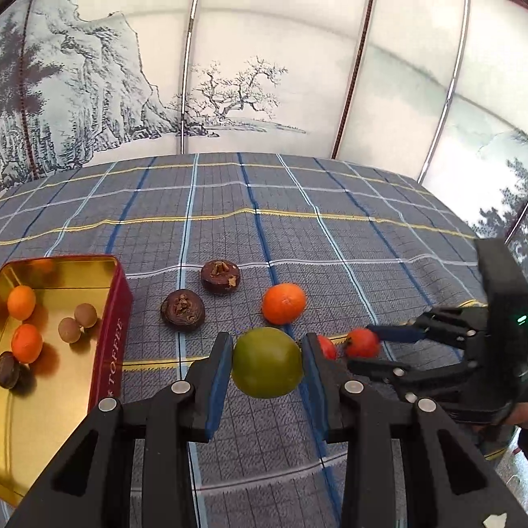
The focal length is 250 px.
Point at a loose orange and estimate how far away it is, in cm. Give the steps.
Pixel: (284, 303)
Endpoints: (261, 304), (306, 304)
Apparent size = 306 - 261 = 45 px
Real size ≈ 4.1 cm
Distance from the camera = focal length × real size / apparent size = 250 × 4.1 / 45 = 22.8 cm
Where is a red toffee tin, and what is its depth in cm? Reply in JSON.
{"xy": [113, 325], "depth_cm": 17.2}
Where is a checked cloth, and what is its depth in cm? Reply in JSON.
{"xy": [229, 228], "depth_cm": 33.9}
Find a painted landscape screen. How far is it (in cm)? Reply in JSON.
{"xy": [229, 94], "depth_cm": 55.8}
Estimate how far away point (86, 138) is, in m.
0.488
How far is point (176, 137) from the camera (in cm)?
61.1
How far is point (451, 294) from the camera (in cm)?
29.6
